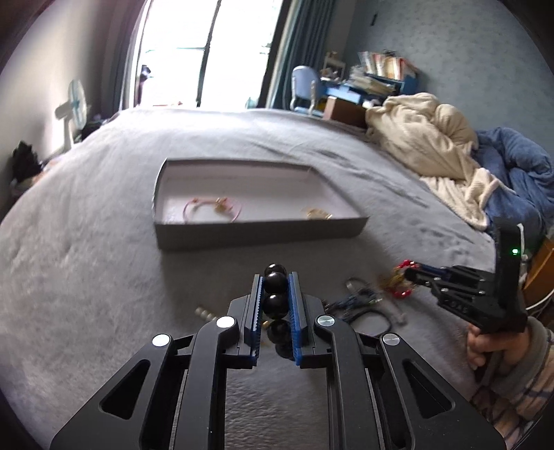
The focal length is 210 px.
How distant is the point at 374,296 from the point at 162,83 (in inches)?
124.38

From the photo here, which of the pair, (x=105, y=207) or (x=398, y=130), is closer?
(x=105, y=207)

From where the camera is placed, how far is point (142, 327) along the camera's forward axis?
133 millimetres

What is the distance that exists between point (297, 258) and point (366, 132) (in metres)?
1.304

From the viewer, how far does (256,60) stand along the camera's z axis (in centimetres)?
202.7

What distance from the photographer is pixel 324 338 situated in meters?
0.070

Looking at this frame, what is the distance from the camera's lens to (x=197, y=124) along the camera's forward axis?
2.151 feet

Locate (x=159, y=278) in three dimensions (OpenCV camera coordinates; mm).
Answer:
(-113, 47, 179)

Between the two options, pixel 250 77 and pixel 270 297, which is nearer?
pixel 270 297

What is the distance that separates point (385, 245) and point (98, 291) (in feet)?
1.277

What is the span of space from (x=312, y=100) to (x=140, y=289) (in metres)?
1.582

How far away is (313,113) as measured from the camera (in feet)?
4.537

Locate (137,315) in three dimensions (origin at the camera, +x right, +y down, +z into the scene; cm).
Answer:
(-11.6, 7.2, 13.9)

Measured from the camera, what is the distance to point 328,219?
0.267 metres

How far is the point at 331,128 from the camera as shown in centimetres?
110.6

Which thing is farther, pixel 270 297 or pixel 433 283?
pixel 433 283

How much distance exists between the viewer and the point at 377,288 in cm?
23.9

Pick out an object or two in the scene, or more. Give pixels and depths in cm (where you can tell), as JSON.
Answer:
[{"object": "grey box", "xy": [256, 235], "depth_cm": 23.9}, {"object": "pink string bracelet", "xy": [211, 209]}]
